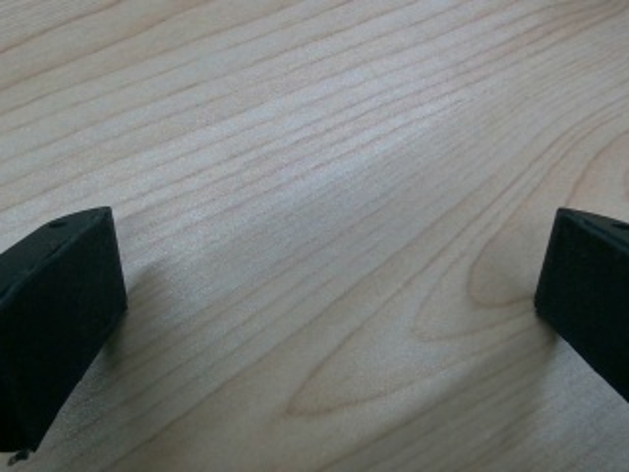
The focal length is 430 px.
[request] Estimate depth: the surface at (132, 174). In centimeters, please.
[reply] 10.6 cm.
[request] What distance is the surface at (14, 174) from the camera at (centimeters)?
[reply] 10.4 cm.
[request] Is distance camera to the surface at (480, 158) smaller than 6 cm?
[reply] No.
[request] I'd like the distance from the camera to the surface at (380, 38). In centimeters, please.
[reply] 12.6 cm.
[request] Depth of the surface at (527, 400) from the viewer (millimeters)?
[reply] 91 mm.
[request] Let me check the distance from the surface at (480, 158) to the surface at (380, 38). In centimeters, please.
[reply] 4.7 cm.
